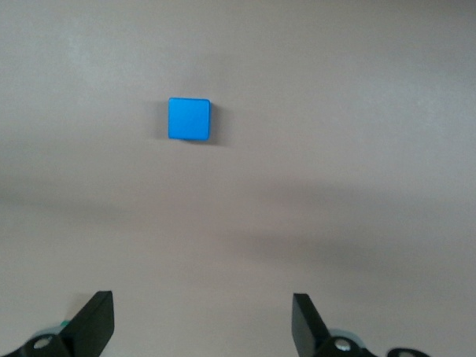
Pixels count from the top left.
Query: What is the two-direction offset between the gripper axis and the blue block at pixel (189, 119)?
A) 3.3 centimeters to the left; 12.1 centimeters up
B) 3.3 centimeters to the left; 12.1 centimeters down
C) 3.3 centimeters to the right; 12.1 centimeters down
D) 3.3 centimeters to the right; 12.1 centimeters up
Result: A
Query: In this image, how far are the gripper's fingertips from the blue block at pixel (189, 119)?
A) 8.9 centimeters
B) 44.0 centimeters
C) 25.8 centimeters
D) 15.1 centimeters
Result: C
